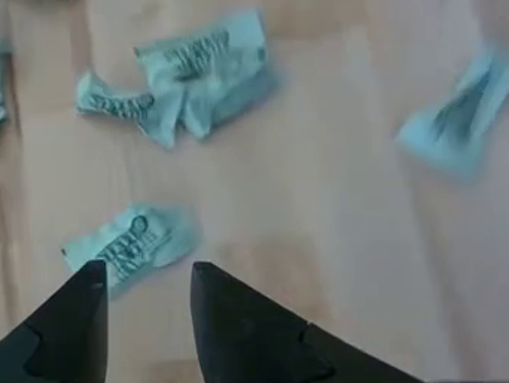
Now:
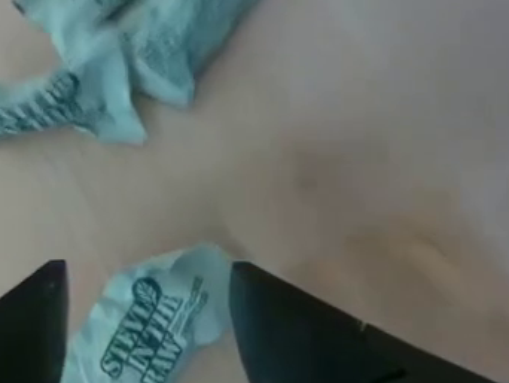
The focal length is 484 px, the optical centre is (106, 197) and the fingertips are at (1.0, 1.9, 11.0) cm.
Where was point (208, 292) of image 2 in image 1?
[172, 236]
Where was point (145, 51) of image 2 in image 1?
[193, 103]
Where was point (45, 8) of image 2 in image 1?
[151, 59]
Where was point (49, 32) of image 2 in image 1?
[148, 71]
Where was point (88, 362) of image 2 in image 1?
[89, 253]
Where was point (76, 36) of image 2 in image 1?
[161, 80]
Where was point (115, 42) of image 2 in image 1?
[180, 92]
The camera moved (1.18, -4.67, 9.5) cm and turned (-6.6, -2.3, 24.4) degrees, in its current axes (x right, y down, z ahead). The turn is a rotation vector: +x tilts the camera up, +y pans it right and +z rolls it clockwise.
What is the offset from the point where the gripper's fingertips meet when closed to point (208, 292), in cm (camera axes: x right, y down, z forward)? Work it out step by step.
Match in image 1: (172, 236)
Lens distortion: small
With the camera's turn undone = (172, 236) rotated by (6.6, 2.3, -24.4) degrees = (190, 147)
Parallax in y = 147 - 292 = -145 px
Pixels from centre = 147 - 197 = -50 px
Depth = (focal length * move down - pixels from centre * move ahead) / parallax = (484 * (-4.67) - (-50) * 9.5) / (-145) = (-2260.28 - (-475)) / (-145) = -1785.28 / (-145) = 12.3 cm
Right of the camera = (x - centre x) * depth / focal length = (208 - 106) * 12.3 / 484 = 2.6 cm
Down from the camera = (y - centre y) * depth / focal length = (292 - 197) * 12.3 / 484 = 2.4 cm
From the fingertips = (right, down, depth) - fingertips = (2.6, 2.4, 12.3) - (1.0, 1.9, 11.0) = (1.6, 0.5, 1.3) cm
Between the fingers? maybe
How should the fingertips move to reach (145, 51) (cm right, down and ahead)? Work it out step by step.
Match in image 1: (193, 103)
Lens distortion: small
With the camera's turn undone = (193, 103) rotated by (6.6, 2.3, -24.4) degrees = (155, 11)
Parallax in y = 11 - 51 = -40 px
Pixels from centre = 11 - 197 = -186 px
Depth = (focal length * move down - pixels from centre * move ahead) / parallax = (484 * (-4.67) - (-186) * 9.5) / (-40) = (-2260.28 - (-1767)) / (-40) = -493.28 / (-40) = 12.3 cm
Right of the camera = (x - centre x) * depth / focal length = (145 - 106) * 12.3 / 484 = 1.0 cm
Down from the camera = (y - centre y) * depth / focal length = (51 - 197) * 12.3 / 484 = -3.7 cm
From the fingertips = (right, down, depth) - fingertips = (1.0, -3.7, 12.3) - (1.0, 1.9, 11.0) = (0.0, -5.6, 1.3) cm
Between the fingers? no
